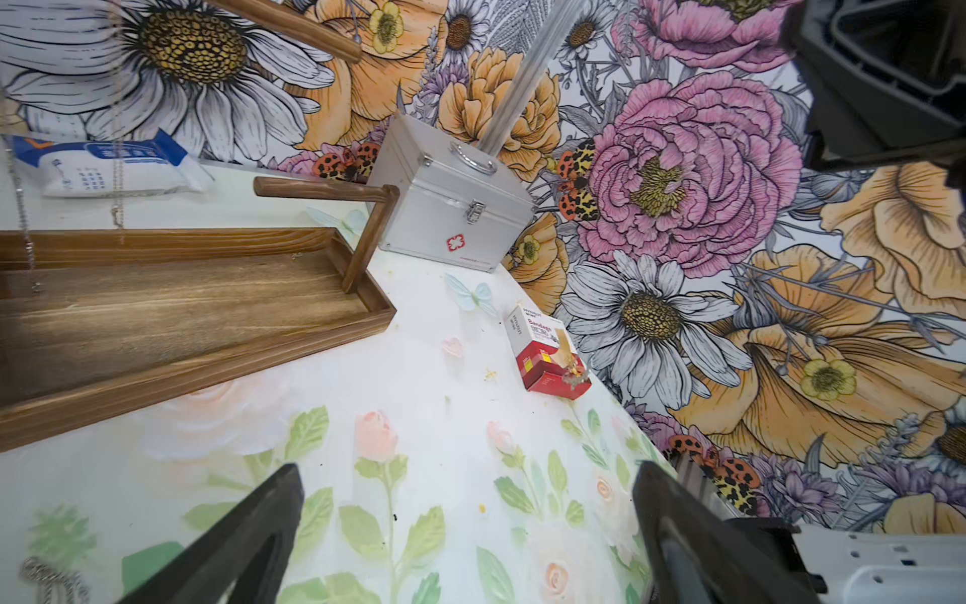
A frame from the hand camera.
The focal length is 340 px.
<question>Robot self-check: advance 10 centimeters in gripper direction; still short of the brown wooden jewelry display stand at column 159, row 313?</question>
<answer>yep</answer>
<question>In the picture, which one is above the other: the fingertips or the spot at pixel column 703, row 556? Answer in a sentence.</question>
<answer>The fingertips appear above the spot at pixel column 703, row 556 in the picture.</answer>
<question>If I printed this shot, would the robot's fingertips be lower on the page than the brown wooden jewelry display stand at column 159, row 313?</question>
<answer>Yep.</answer>
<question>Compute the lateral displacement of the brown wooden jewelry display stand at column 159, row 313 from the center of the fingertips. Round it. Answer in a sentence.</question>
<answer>The left-right offset of the brown wooden jewelry display stand at column 159, row 313 with respect to the end effector is 28 centimeters to the left.</answer>
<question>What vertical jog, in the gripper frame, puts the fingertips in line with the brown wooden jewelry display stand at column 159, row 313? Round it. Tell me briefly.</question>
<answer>Move the gripper 6 centimeters down.</answer>
